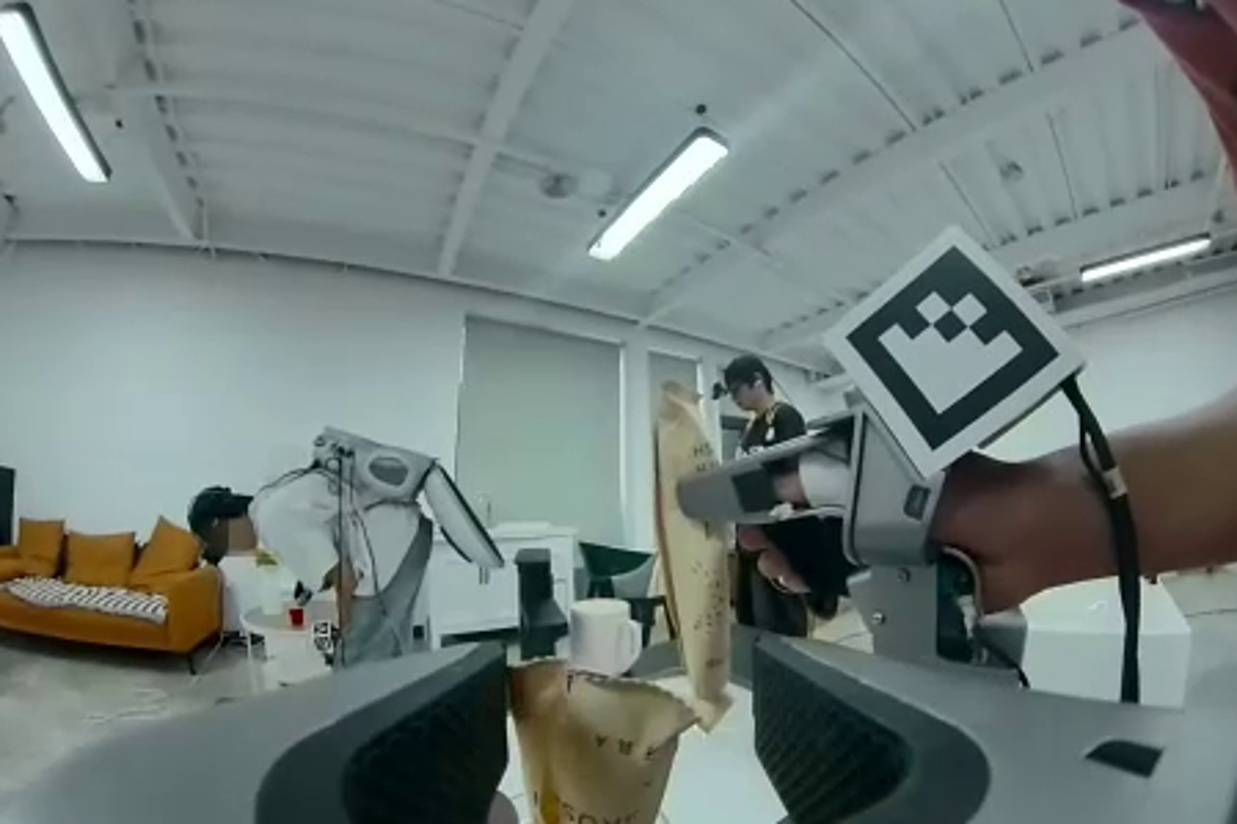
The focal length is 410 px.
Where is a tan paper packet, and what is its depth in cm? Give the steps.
Location: (695, 549)
Opposite edges: (663, 558), (728, 550)
Size in pixels = sqrt((728 - 663)**2 + (558 - 550)**2) = 65 px
Real size ~ 3.8 cm
Depth = focal length * real size / size in pixels = 410 * 3.8 / 65 = 24.0 cm
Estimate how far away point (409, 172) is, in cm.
197.1
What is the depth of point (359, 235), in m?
2.462
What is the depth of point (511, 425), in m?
3.241
